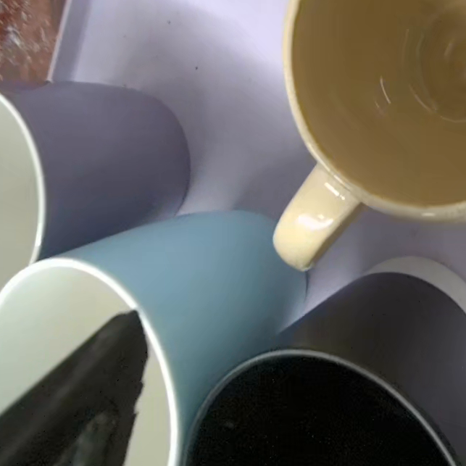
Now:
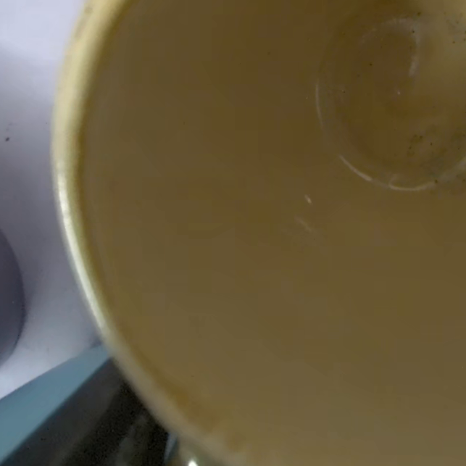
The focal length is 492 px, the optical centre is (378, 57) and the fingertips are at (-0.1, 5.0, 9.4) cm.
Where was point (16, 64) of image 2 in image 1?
[208, 19]
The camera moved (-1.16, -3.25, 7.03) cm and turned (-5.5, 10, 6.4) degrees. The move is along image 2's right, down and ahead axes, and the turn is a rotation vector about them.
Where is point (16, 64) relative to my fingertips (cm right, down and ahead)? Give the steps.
In image 1: (208, 19)
Lens distortion: small
Without the rotation = (208, 19) rotated by (5.5, -10, -6.4) degrees = (96, -8)
Shift in x = 96 - 16 = 80 px
Pixels from centre = 96 - 378 = -282 px
Depth = (focal length * move right - pixels from centre * move ahead) / shift = (492 * (-1.16) - (-282) * 7.03) / 80 = (-570.72 - (-1982.46)) / 80 = 1411.74 / 80 = 17.6 cm
Right of the camera = (x - centre x) * depth / focal length = (16 - 378) * 17.6 / 492 = -12.9 cm
Down from the camera = (y - centre y) * depth / focal length = (64 - 57) * 17.6 / 492 = 0.3 cm
From the fingertips = (right, down, depth) - fingertips = (-12.9, 0.3, 17.6) - (-0.1, 5.0, 9.4) = (-12.8, -4.7, 8.2) cm
Between the fingers? no
